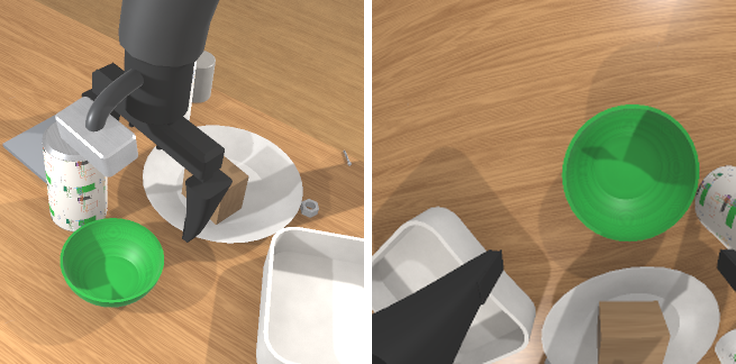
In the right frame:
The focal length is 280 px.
The distance separating the block at 630,334 from the fingertips is 5.4 inches.
